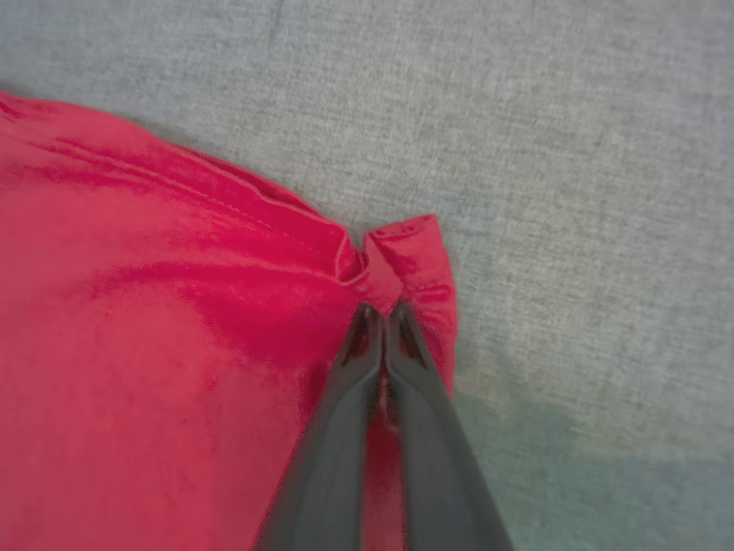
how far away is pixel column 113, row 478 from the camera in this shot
Approximately 11.4 cm
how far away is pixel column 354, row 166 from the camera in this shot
Approximately 10.2 cm
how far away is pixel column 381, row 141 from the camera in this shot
Approximately 10.2 cm
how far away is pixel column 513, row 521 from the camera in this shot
Approximately 9.8 cm
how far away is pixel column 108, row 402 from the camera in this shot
Approximately 11.5 cm
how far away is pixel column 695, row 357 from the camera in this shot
Approximately 9.2 cm
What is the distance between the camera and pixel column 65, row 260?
Approximately 11.7 cm
